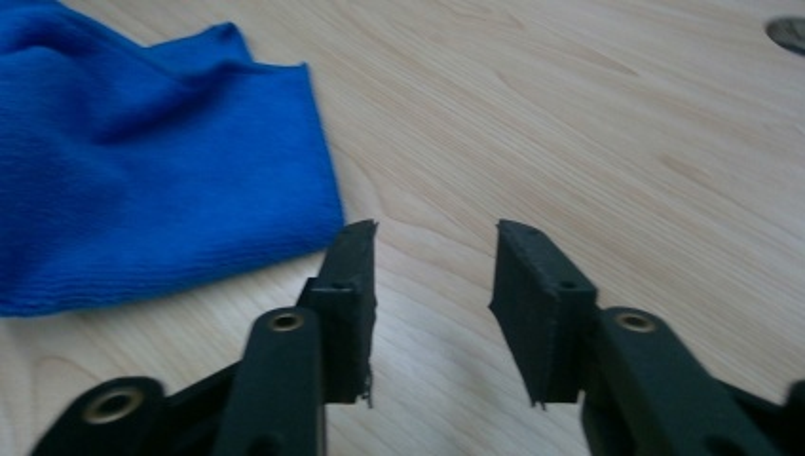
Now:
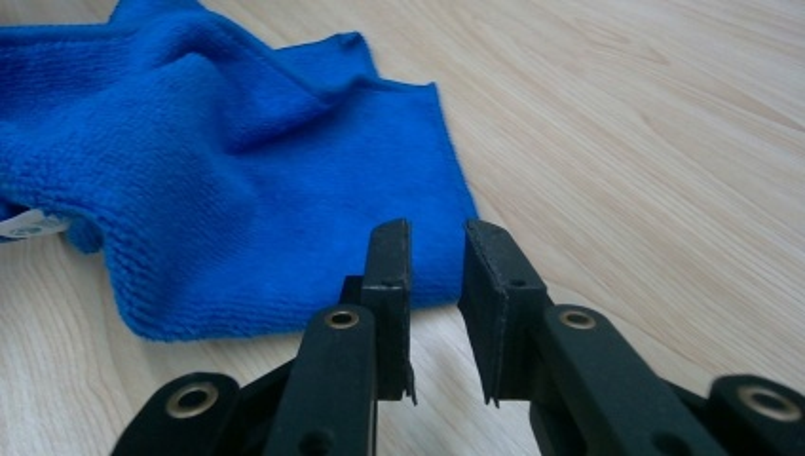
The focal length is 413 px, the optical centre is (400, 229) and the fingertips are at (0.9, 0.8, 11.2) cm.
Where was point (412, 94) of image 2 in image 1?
[284, 74]
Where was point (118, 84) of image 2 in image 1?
out of view
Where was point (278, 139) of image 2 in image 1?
[144, 124]
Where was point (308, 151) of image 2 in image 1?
[176, 133]
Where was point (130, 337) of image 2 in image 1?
out of view
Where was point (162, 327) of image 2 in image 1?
[14, 302]
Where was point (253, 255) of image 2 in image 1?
[121, 233]
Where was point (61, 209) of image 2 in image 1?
out of view
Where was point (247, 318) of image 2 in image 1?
[107, 284]
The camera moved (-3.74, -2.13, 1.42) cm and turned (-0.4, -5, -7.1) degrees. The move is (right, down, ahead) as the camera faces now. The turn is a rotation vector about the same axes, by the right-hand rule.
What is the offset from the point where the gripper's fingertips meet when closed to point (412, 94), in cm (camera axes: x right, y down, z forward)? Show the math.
Match in image 1: (284, 74)
Lens distortion: small
With the camera's turn undone = (284, 74) rotated by (0.4, 5, 7.1) degrees = (341, 63)
Disparity in x = 341 - 412 = -71 px
Pixels from centre = 341 - 400 = -59 px
Depth = (focal length * move right - pixels from centre * move ahead) / disparity = (413 * (-3.74) - (-59) * 1.42) / (-71) = (-1544.62 - (-83.78)) / (-71) = -1460.84 / (-71) = 20.6 cm
Right of the camera = (x - centre x) * depth / focal length = (412 - 400) * 20.6 / 413 = 0.6 cm
Down from the camera = (y - centre y) * depth / focal length = (94 - 229) * 20.6 / 413 = -6.7 cm
Offset = (right, down, depth) - fingertips = (0.6, -6.7, 20.6) - (0.9, 0.8, 11.2) = (-0.3, -7.5, 9.4) cm
Would closing now pinch that exact spot? no
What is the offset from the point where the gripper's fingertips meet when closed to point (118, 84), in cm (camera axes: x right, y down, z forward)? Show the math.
Match in image 1: out of view, so can't triangulate
Depth by eye: about 14.8 cm
Right of the camera = (x - centre x) * depth / focal length = (118 - 400) * 14.8 / 413 = -10.1 cm
Down from the camera = (y - centre y) * depth / focal length = (84 - 229) * 14.8 / 413 = -5.2 cm
Offset = (right, down, depth) - fingertips = (-10.1, -5.2, 14.8) - (0.9, 0.8, 11.2) = (-11.0, -6.0, 3.6) cm
Would closing now pinch that exact spot? no
